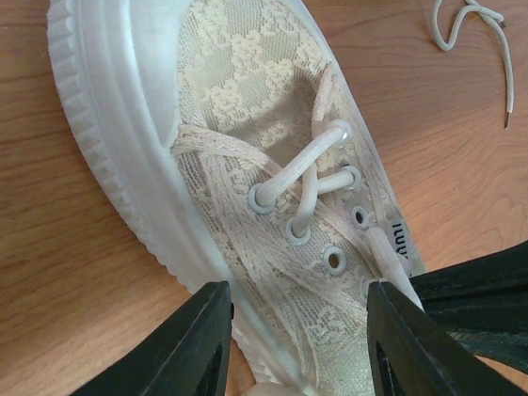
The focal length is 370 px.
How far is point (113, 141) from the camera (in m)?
0.094
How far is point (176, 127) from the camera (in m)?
0.094
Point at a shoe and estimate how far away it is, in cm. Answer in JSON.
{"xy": [270, 210], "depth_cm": 10.6}
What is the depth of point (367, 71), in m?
0.227
